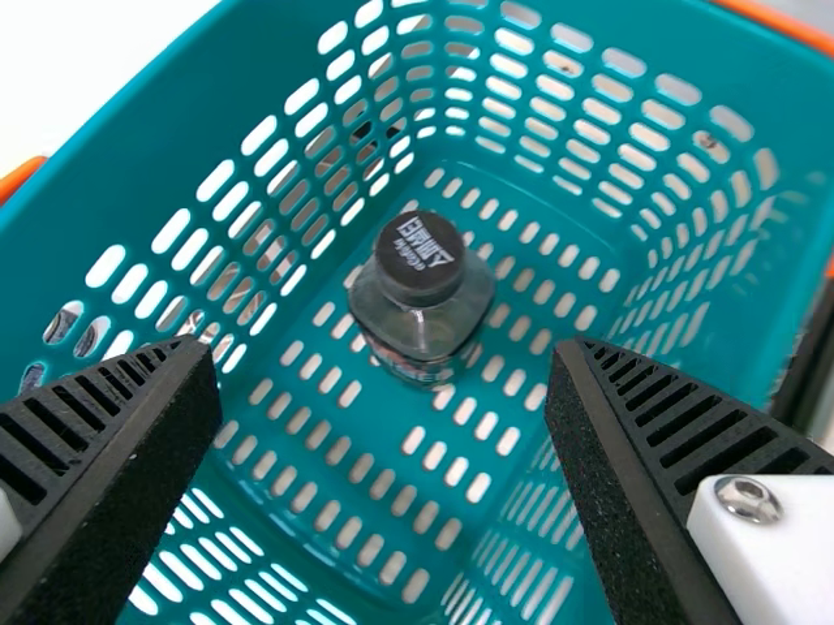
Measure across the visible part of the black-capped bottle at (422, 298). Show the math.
Real size ≈ 6.4 cm
Edges: (362, 268), (479, 326)
Size in the image = √((479 − 362)² + (326 − 268)²) = 131 px
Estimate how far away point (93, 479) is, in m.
0.073
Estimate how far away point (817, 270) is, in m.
0.170
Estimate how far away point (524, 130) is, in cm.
37.0
